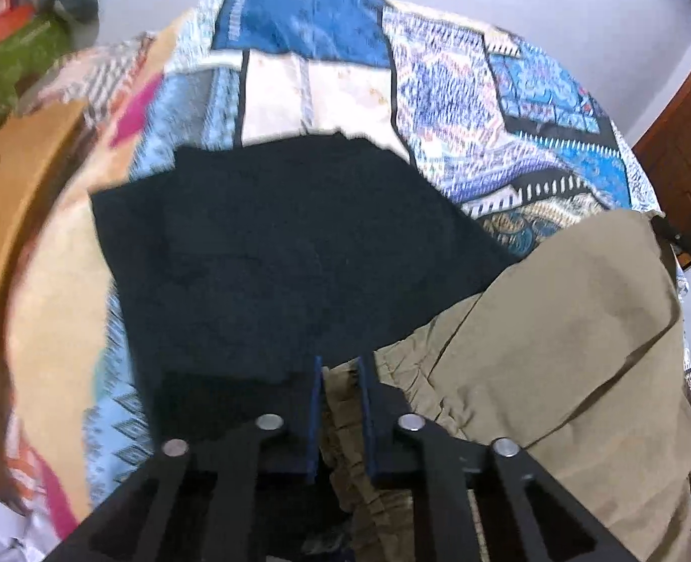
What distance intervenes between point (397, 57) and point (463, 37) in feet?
0.47

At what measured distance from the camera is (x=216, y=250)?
0.570 feet

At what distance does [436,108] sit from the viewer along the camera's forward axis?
12.40 inches

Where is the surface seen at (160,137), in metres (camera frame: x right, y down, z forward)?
(-0.145, -0.114, 0.193)

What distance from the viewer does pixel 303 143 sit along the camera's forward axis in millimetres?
238

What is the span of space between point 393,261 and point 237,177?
0.400ft

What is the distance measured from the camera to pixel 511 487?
0.165ft

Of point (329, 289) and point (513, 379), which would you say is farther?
point (329, 289)

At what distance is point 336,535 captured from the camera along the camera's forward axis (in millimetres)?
116

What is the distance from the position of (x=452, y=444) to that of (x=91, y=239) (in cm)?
23.1

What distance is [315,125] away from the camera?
0.27 metres

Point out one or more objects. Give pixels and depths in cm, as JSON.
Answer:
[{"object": "patterned blue bedspread", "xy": [464, 107], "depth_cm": 32.6}, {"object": "folded dark garment", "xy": [278, 253], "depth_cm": 18.6}]

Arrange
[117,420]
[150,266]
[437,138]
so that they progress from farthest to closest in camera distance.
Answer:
[437,138] > [150,266] > [117,420]

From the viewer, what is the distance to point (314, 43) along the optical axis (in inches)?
10.46

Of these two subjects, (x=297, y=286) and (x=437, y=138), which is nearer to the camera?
(x=297, y=286)

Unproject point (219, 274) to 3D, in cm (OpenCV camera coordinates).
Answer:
(-7.2, -0.4, 16.8)

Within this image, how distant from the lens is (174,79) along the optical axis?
21.3 cm

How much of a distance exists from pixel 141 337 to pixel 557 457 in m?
0.21
